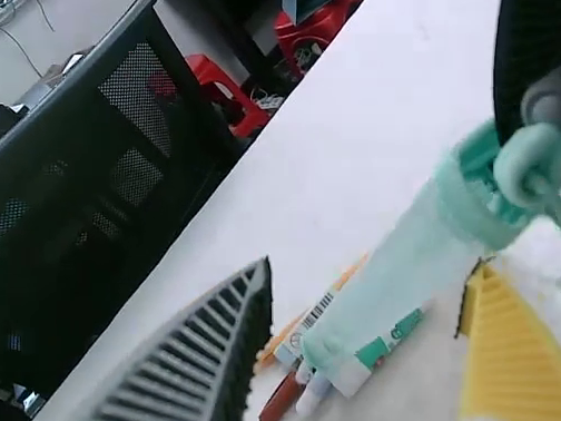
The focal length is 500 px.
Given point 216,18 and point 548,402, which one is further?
point 216,18

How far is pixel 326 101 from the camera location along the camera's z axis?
0.588 m

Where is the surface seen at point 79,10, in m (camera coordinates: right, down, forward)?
(-0.763, -0.761, 1.942)

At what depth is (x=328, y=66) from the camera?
64.8cm

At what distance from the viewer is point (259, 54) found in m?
2.092

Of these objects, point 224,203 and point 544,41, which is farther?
point 224,203

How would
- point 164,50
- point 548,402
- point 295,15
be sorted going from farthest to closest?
1. point 295,15
2. point 164,50
3. point 548,402

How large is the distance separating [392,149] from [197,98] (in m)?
0.334

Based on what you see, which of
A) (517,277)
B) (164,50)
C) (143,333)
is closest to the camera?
(517,277)

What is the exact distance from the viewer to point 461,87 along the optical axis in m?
0.453

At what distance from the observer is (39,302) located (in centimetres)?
59.3

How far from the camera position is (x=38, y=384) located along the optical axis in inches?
25.17

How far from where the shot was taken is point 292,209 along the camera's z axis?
486mm

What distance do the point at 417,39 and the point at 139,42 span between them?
32.1 cm

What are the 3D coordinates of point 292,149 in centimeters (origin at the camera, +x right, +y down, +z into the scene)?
(1.3, -6.8, 56.1)

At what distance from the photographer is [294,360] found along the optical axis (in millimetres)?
341

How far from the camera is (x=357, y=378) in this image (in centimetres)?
30.3

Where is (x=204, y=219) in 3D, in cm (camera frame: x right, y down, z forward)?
(-8.6, 1.1, 57.6)

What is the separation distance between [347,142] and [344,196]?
7.9 cm

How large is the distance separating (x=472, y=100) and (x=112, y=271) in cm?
47.2

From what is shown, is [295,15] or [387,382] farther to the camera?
[295,15]

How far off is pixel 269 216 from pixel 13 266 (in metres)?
0.281

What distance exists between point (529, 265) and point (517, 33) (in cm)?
24.4
